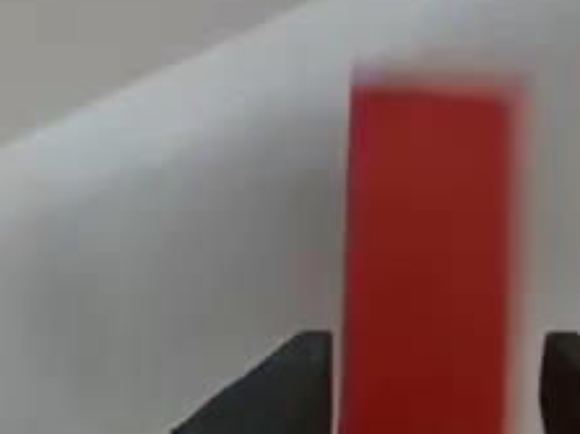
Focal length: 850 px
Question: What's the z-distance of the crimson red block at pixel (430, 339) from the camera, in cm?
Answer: 10.3 cm

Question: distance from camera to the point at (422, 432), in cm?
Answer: 10.1 cm

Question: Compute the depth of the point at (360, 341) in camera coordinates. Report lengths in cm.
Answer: 10.3 cm

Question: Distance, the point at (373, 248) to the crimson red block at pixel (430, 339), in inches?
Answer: 0.5 in

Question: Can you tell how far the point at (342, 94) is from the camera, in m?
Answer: 0.149 m

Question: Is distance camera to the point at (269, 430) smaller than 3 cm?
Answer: no

